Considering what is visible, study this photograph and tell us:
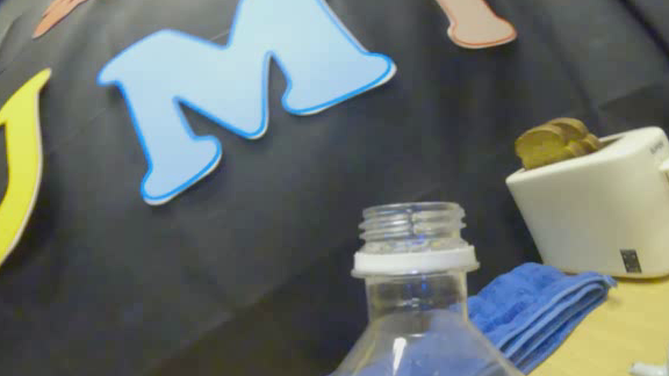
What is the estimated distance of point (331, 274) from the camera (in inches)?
17.21

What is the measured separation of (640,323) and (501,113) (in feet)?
1.161

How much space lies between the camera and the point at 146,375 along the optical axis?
410 mm

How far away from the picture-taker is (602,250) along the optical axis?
0.306 meters

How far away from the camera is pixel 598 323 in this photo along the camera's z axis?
249 mm

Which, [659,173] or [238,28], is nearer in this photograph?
[659,173]

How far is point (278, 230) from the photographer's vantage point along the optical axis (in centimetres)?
44.7

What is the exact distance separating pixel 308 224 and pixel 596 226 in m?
0.326

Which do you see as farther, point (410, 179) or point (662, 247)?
point (410, 179)

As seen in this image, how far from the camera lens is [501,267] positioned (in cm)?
43.9

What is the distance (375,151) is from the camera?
468mm

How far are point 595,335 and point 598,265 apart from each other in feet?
0.367

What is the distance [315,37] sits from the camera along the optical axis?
49.6cm

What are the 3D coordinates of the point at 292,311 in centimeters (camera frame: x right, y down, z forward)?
(-5.6, 16.7, 42.9)

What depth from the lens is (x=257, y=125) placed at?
46.5 cm

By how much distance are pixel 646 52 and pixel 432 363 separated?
65.3 centimetres

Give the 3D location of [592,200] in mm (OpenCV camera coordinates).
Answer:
(247, -1, 300)

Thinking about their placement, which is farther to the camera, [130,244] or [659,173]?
[130,244]

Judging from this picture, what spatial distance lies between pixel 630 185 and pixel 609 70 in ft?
1.022

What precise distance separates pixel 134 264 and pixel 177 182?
5.16 inches

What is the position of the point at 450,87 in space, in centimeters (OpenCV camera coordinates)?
(14.7, -16.4, 48.2)
